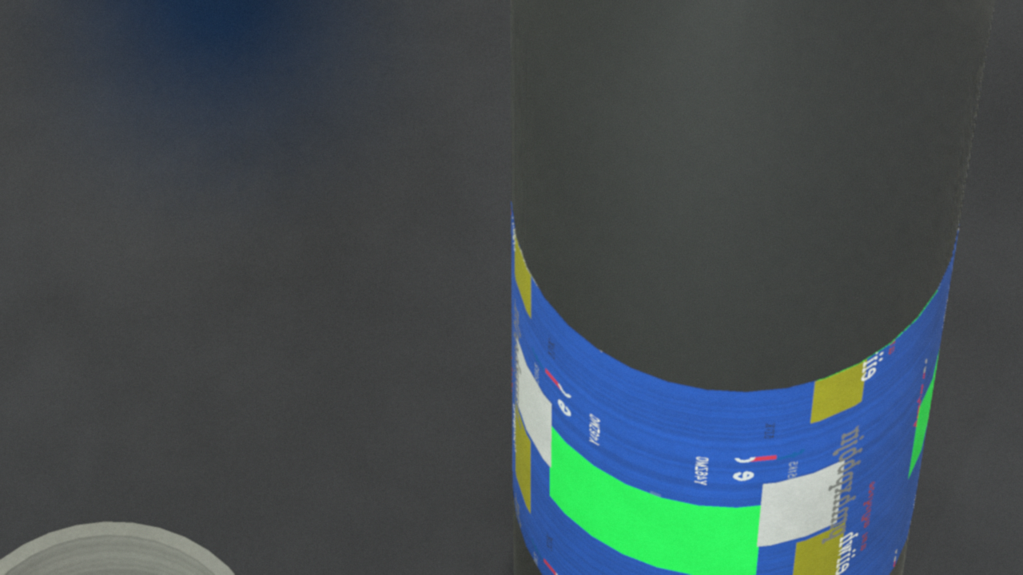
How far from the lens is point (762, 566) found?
2.887 feet

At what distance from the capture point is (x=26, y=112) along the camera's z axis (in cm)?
103.9

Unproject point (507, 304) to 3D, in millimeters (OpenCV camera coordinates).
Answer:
(-1, 4, 1010)

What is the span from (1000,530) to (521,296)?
17.8 centimetres

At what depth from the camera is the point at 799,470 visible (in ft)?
2.783

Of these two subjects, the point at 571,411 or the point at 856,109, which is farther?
the point at 571,411

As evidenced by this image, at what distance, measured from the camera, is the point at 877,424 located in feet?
2.787

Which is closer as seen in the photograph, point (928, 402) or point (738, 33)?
point (738, 33)

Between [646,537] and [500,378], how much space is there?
0.131 m

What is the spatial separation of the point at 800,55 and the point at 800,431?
116 millimetres

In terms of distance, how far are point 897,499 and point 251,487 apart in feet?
0.546

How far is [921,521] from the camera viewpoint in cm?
97.9

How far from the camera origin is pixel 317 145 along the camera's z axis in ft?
3.390

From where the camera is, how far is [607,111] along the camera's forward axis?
0.755m

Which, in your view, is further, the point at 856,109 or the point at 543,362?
the point at 543,362

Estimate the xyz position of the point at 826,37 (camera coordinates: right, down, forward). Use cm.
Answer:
(5.5, -4.3, 74.0)

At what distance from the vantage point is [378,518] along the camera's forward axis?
980 mm

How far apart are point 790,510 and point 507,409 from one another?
0.478 feet

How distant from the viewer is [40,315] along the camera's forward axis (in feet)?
3.308

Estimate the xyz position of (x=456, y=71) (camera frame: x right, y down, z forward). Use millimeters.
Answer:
(-13, -53, 1045)

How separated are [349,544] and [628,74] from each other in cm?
25.2
